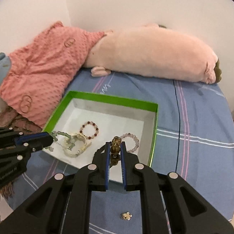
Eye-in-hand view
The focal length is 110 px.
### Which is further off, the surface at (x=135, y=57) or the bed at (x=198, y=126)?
Between the surface at (x=135, y=57) and the bed at (x=198, y=126), the one lying at greater depth is the surface at (x=135, y=57).

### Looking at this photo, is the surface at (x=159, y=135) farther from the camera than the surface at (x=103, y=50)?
No.

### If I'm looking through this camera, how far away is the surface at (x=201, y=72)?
The z-distance from the camera to the surface at (x=201, y=72) is 13.2 in.

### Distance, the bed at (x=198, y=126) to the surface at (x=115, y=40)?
Measured point to point, the bed at (x=198, y=126) and the surface at (x=115, y=40) are 18.5 in apart.

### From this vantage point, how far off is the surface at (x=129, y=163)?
The z-distance from the camera to the surface at (x=129, y=163) is 3.4 in.

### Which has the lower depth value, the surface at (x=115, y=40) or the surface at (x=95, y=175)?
Checking the surface at (x=115, y=40) against the surface at (x=95, y=175), the one with less depth is the surface at (x=95, y=175).

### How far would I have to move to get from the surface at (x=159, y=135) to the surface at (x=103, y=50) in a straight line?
A straight line from the surface at (x=159, y=135) to the surface at (x=103, y=50) would be 15.9 in long.

